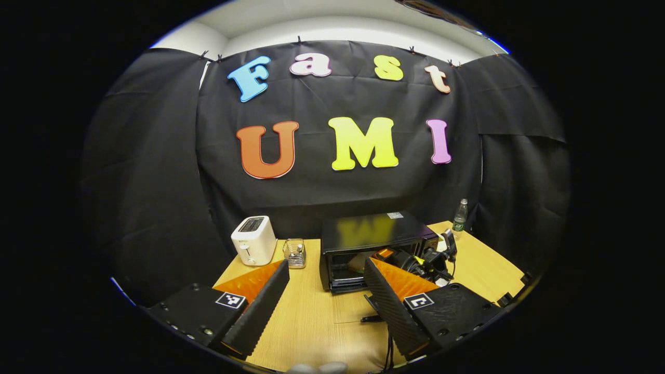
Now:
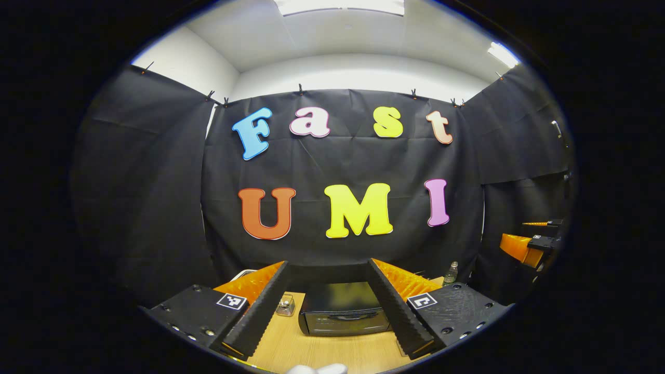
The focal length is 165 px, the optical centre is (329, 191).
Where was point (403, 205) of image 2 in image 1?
[407, 139]
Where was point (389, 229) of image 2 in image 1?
[395, 162]
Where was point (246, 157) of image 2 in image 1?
[244, 99]
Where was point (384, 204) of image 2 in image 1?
[388, 137]
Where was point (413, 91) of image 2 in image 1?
[412, 48]
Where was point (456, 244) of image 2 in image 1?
[458, 187]
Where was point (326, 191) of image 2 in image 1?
[330, 123]
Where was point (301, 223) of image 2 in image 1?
[305, 156]
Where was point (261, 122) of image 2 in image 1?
[258, 68]
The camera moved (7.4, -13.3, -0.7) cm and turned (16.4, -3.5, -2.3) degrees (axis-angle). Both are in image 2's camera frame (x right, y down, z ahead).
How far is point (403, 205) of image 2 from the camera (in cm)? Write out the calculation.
Same point in image 1: (407, 139)
Lens distortion: too large to triangulate
Estimated depth ≈ 77.1 cm
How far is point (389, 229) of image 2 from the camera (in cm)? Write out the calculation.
Same point in image 1: (395, 162)
Lens distortion: too large to triangulate
Estimated depth ≈ 75.5 cm
